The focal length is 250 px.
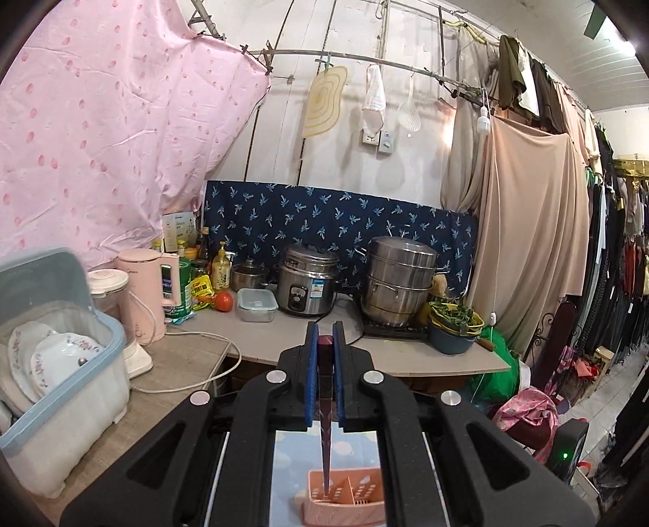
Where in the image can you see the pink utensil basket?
(349, 497)

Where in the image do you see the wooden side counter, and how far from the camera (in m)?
(175,365), 0.505 m

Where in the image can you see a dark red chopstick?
[325,438]

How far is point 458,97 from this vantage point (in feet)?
3.480

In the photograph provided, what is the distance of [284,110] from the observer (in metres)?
1.150

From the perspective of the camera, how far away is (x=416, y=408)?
0.058 meters

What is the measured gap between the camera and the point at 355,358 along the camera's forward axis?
91 mm

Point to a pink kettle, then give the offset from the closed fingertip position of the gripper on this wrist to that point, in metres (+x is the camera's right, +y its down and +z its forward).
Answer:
(148,296), offset (-0.470, 0.055, 0.409)

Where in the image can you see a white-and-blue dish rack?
[84,420]

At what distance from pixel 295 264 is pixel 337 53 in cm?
105.9

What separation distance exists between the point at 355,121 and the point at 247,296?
103.9 cm

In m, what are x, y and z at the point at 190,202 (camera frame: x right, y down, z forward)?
(-0.642, -0.288, 1.044)

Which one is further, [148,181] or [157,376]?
[148,181]

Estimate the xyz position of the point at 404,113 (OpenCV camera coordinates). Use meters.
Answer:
(0.375, -0.710, 0.992)

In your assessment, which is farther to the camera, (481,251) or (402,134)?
(402,134)

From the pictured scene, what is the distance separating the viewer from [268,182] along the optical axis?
1238 mm

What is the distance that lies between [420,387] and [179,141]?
1.391 meters

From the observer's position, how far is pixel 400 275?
873 mm

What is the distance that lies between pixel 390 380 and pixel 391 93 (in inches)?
59.42

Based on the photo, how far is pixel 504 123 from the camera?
943 mm

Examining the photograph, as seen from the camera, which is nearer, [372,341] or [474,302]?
[372,341]

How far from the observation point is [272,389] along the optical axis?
0.229ft

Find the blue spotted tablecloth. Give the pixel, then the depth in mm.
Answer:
[292, 454], 403 mm
